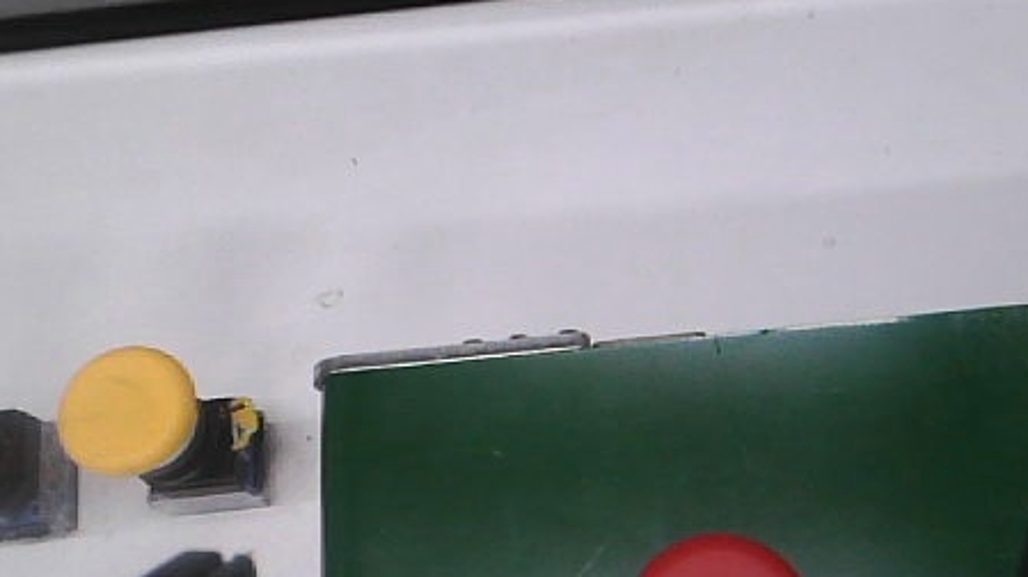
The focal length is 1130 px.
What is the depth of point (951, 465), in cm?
30.4
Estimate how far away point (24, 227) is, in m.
0.42
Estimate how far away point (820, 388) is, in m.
0.31
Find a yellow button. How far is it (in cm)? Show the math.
Location: (129, 408)
Opposite edges: (61, 426), (195, 396)
Size in pixels = sqrt((195 - 61)^2 + (426 - 396)^2) = 137 px
True size: about 3.6 cm
Distance = focal length * true size / size in pixels = 1130 * 3.6 / 137 = 29.7 cm
